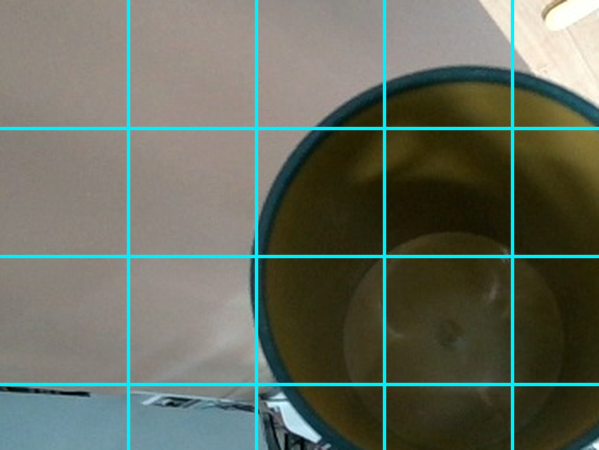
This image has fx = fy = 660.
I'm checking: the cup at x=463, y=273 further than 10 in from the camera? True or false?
false
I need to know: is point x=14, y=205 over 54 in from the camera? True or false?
false
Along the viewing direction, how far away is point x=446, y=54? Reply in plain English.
Estimated at 21.4 in.
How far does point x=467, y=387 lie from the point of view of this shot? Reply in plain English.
It's about 7.6 in away.
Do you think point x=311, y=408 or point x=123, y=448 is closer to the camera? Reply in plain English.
It's point x=311, y=408.
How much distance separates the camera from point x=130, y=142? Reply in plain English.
It's about 22.5 in away.
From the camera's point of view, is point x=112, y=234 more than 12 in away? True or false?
true
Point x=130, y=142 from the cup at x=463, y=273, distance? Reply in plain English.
They're about 16.7 in apart.
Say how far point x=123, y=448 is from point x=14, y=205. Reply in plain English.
Roughly 51.7 in in a straight line.
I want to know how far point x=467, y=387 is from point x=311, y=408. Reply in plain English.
Close to 3.4 in.
